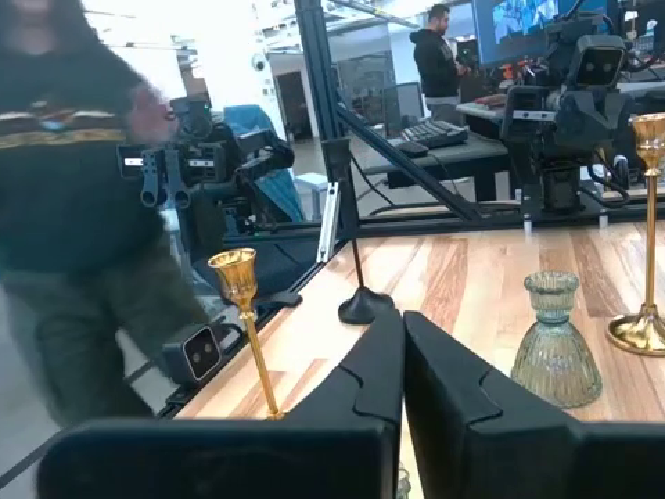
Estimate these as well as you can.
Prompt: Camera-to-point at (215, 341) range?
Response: The z-distance from the camera to the point at (215, 341) is 48.6 cm.

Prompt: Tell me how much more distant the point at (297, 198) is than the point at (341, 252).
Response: With the point at (341, 252) set to zero depth, the point at (297, 198) sits at 140.0 cm.

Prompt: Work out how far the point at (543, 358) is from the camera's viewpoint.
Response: The point at (543, 358) lies at roughly 34.0 cm from the camera.

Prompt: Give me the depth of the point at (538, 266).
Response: From the viewpoint of this photo, the point at (538, 266) is 57.3 cm away.

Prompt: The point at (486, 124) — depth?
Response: The scene depth at the point at (486, 124) is 122.0 cm.

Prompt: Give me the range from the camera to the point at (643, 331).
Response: The scene depth at the point at (643, 331) is 38.1 cm.

